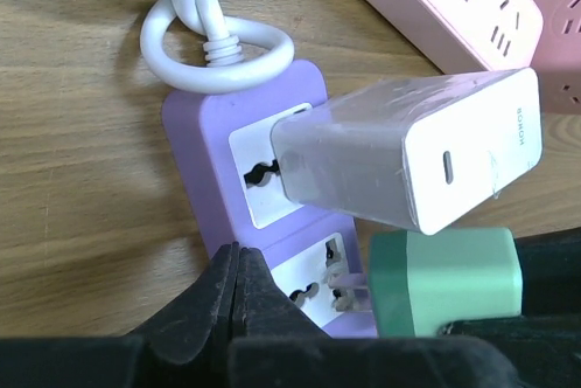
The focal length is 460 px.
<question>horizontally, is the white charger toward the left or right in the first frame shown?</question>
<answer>right</answer>
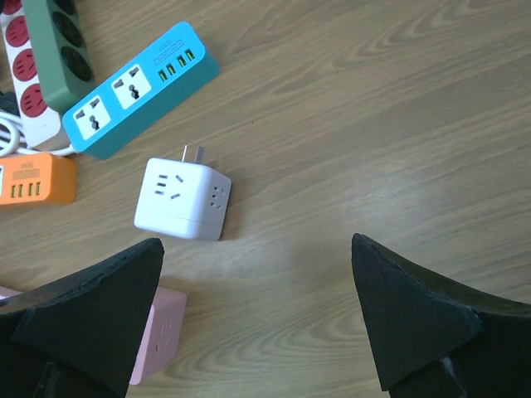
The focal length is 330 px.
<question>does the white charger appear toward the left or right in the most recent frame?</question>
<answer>left</answer>
